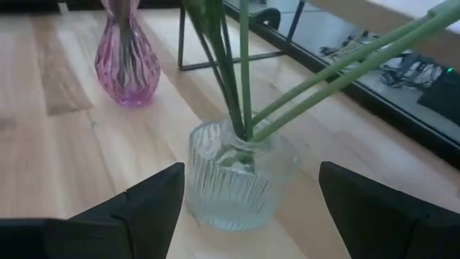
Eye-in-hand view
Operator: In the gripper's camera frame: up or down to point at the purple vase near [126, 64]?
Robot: Up
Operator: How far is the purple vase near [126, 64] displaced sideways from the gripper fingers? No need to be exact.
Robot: 4 inches to the left
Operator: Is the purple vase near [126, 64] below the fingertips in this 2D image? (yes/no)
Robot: No
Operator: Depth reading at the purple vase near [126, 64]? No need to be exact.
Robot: 9 inches
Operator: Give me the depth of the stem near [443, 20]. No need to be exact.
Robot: 3 inches
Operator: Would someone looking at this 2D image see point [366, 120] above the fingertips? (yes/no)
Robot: Yes
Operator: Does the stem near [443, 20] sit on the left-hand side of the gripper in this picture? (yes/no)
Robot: No
